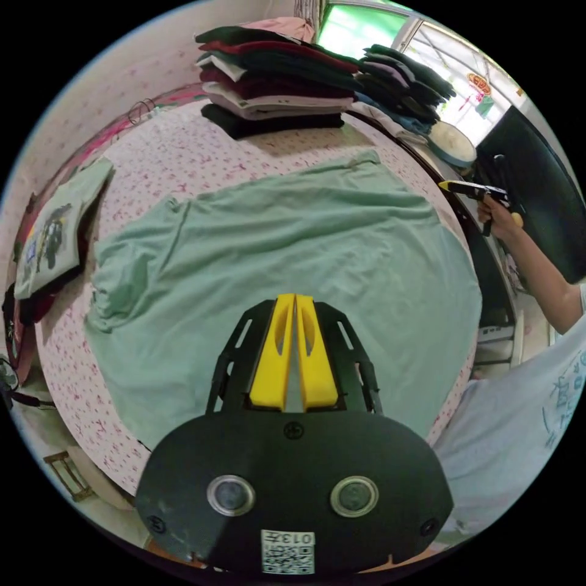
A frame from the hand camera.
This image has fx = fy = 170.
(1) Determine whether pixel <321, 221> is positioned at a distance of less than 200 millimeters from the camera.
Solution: no
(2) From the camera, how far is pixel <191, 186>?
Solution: 236 millimeters
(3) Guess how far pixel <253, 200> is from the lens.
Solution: 246 millimeters
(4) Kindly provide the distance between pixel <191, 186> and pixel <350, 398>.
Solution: 363 millimeters
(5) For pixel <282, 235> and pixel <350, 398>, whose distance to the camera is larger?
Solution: pixel <282, 235>
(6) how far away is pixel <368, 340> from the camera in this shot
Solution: 217 millimeters
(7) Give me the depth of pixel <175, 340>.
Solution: 177 millimeters
